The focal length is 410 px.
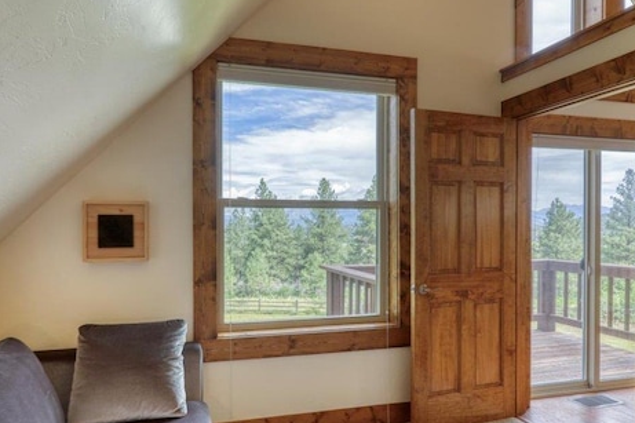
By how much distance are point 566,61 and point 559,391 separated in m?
2.48

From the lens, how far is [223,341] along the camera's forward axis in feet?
7.88

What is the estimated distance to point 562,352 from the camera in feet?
11.8

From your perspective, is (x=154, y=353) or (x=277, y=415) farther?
(x=277, y=415)

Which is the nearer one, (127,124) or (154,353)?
(154,353)

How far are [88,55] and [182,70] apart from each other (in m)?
1.15

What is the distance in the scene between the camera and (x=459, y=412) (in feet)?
8.91

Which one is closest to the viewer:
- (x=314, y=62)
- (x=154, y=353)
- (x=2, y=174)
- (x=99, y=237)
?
(x=2, y=174)

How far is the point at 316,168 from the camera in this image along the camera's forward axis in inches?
108

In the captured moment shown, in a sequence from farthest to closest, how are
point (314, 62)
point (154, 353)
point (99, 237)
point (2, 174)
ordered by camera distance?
point (314, 62)
point (99, 237)
point (154, 353)
point (2, 174)

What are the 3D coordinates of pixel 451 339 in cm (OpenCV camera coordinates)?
(86, 85, 274)

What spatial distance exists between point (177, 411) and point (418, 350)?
5.05 feet

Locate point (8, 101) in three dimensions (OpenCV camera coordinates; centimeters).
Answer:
(-79, -28, 100)

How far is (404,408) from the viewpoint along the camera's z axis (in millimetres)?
2777

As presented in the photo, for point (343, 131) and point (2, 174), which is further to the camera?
point (343, 131)

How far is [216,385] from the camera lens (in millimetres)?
2385

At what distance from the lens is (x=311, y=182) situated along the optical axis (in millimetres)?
2724

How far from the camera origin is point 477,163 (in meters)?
2.88

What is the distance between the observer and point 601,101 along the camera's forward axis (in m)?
3.45

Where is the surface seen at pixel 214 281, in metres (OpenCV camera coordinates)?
(-0.63, 0.43, 2.41)

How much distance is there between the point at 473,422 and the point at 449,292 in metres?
0.88

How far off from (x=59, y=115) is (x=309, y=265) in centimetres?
173

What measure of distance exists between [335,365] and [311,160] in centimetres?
134
